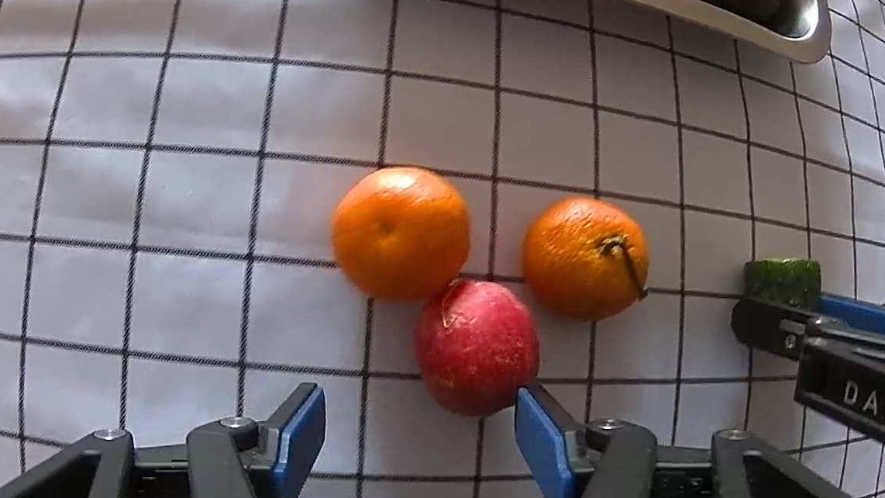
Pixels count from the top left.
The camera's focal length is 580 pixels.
If the photo is rotated 90 degrees clockwise, which ends up farther right: the red fruit at (476, 345) or the stemmed orange at (584, 257)?

the stemmed orange

If this photo were flipped upside down, would the stemmed orange at (584, 257) appear above the red fruit at (476, 345)?

no

